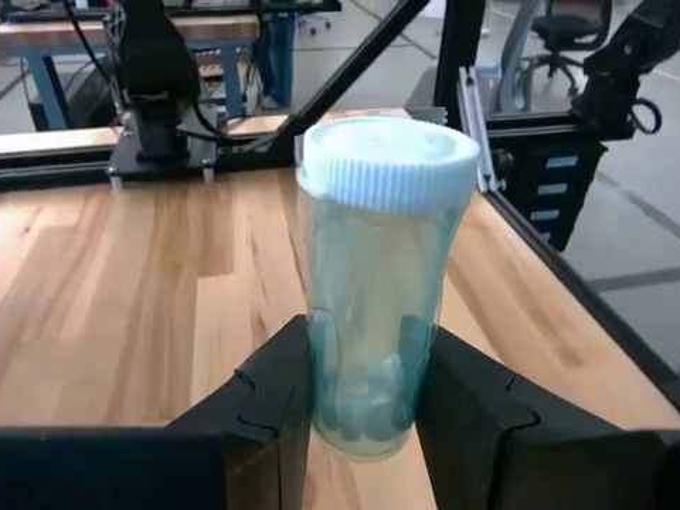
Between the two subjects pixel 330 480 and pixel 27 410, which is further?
pixel 27 410

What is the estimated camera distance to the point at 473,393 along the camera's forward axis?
0.229 ft

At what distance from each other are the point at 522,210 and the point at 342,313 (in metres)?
0.661

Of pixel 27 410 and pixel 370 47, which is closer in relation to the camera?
pixel 27 410

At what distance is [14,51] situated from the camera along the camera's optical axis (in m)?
1.288

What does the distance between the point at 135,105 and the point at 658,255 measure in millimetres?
1975

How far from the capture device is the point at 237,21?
134.3 centimetres

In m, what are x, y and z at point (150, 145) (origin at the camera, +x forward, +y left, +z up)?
(0.533, 0.223, 0.129)

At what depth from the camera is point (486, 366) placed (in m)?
0.079

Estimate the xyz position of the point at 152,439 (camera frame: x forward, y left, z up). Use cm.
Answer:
(3.5, 1.4, -1.4)

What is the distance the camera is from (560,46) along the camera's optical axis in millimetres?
3456

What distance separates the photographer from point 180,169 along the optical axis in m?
0.533

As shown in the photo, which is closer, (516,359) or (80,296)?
(516,359)

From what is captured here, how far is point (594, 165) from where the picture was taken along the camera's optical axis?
2.152 feet

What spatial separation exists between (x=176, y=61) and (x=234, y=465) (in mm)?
516

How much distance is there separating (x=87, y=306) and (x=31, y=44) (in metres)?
1.316

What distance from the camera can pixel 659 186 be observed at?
89.32 inches

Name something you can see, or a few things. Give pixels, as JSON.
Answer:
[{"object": "clear bottle", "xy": [374, 306]}]
